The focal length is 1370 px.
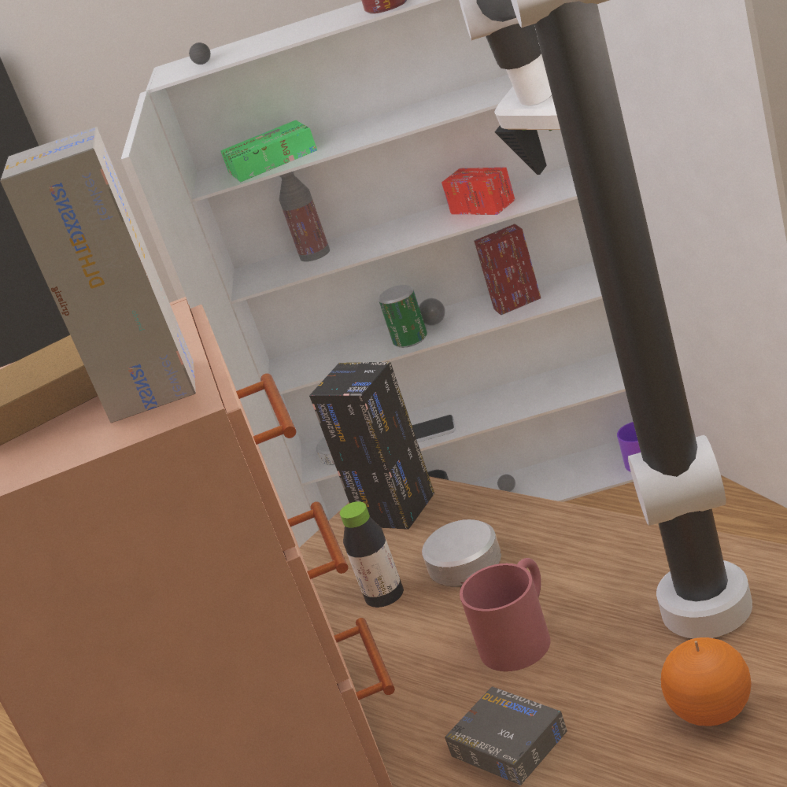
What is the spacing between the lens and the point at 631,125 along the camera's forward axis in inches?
100.28

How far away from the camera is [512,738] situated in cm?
124.7

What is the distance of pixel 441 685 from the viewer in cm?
138.1

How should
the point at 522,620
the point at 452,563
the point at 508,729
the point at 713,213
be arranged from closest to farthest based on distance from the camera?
the point at 508,729 → the point at 522,620 → the point at 452,563 → the point at 713,213

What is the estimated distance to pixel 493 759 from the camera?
1.237 metres

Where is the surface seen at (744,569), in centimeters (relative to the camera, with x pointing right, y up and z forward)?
(35.9, -17.9, 139.8)

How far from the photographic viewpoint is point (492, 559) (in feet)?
4.961

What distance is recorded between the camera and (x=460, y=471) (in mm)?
3100

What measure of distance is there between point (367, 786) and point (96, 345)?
47.3cm

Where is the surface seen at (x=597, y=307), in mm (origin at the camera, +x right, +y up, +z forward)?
(438, 185, 2937)

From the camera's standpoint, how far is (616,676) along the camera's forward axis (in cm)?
131.7

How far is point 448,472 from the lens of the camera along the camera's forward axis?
3100 mm

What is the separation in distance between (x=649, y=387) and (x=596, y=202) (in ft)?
0.594

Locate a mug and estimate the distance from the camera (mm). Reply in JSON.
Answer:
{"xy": [511, 624], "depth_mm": 1341}

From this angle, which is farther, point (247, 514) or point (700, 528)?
point (700, 528)

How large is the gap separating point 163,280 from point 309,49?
1285mm

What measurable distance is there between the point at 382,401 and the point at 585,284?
1299 millimetres
